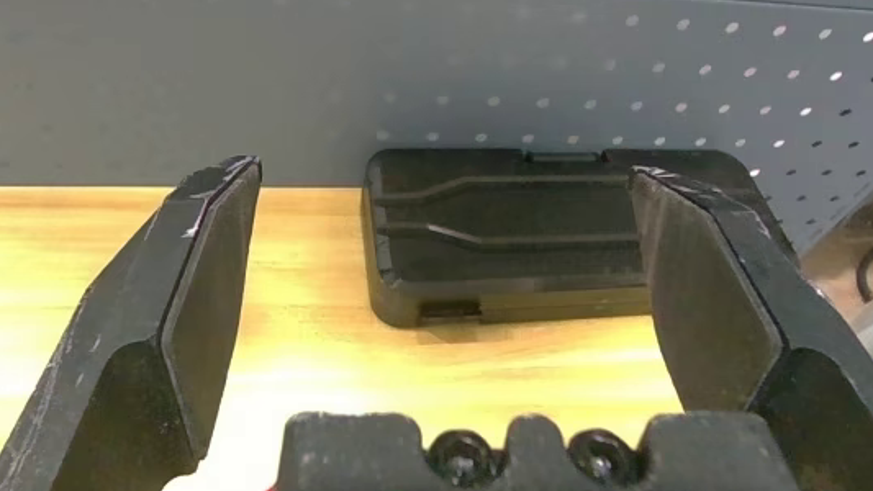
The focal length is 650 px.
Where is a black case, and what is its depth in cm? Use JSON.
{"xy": [495, 234], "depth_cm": 28.1}
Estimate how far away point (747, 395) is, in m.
0.083
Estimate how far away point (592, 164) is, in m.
0.322
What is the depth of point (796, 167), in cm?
36.7
